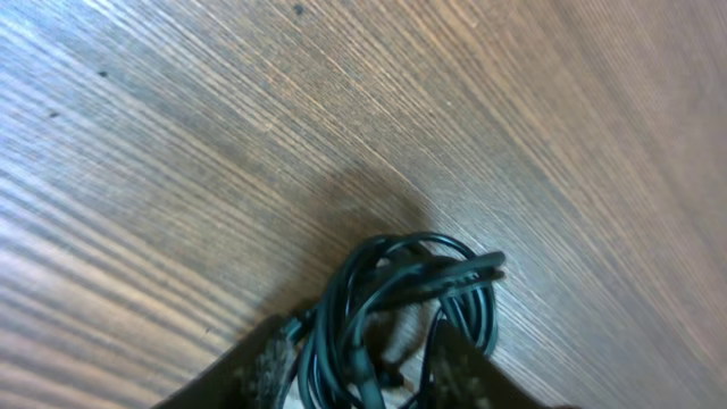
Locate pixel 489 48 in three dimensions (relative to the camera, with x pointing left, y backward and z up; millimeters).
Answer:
(-51, -149, 64)

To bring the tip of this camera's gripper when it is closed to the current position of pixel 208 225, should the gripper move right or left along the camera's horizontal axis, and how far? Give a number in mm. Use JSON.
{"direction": "left", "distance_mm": 53}

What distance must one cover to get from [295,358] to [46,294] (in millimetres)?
85

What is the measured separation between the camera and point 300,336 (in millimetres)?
141

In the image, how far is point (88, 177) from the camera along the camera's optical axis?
11.1 centimetres

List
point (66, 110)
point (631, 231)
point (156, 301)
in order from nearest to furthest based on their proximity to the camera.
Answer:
point (66, 110) < point (156, 301) < point (631, 231)

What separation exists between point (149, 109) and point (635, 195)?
235mm

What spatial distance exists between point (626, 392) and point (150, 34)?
1.068ft

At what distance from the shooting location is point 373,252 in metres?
0.143

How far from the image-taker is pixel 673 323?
24.4 cm

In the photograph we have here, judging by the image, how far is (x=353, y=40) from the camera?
12.9cm

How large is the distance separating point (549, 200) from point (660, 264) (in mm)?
109

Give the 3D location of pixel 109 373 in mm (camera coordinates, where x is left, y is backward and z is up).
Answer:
(88, -126, -58)

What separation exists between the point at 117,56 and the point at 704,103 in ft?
0.919

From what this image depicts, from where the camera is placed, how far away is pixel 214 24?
11.3 cm

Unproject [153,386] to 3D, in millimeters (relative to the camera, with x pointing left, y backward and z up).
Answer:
(77, -133, -66)

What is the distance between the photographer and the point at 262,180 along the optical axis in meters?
0.129

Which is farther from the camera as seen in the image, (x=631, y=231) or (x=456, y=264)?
(x=631, y=231)

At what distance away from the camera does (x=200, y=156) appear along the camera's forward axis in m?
0.121

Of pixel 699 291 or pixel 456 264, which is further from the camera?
pixel 699 291

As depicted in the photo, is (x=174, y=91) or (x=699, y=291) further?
(x=699, y=291)

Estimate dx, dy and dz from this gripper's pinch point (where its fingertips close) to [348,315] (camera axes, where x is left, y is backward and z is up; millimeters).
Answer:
(5, -34, -5)

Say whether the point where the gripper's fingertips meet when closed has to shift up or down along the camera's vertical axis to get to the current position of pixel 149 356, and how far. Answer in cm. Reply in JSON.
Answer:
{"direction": "down", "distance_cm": 2.0}

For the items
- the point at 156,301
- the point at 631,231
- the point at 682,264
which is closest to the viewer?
the point at 156,301

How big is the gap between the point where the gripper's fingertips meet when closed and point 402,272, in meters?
0.040

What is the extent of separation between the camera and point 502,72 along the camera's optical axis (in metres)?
0.154
